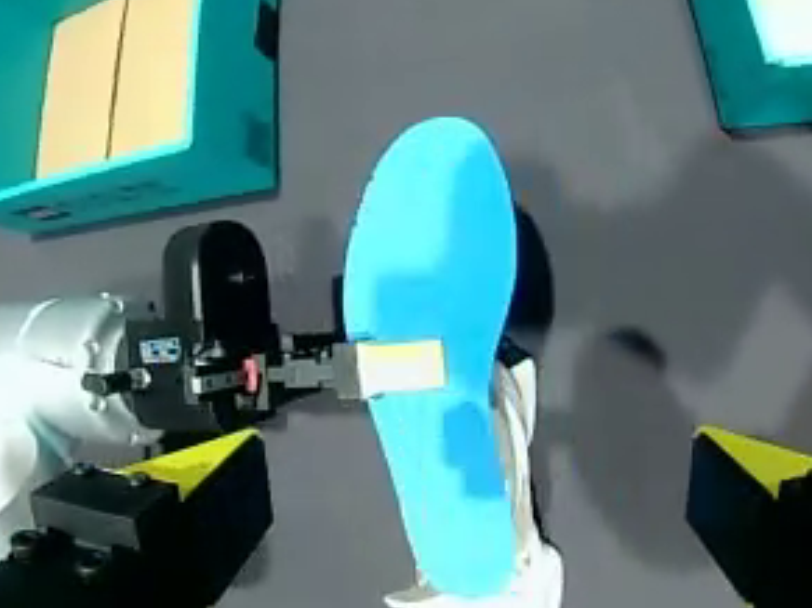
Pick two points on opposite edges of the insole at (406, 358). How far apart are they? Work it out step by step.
True size ≈ 6.5 cm
Endpoints: (356, 359), (495, 358)
Size in the image = √((495 - 356)² + (359 - 358)²) = 139 px
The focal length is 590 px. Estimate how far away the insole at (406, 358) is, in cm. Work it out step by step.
Depth = focal length × true size / size in the image = 590 × 6.5 / 139 = 27.6 cm
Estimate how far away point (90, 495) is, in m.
0.065
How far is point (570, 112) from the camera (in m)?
0.491
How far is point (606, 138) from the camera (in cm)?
48.3
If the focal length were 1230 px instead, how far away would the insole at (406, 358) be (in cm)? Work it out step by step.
Depth = focal length × true size / size in the image = 1230 × 6.5 / 139 = 57.5 cm
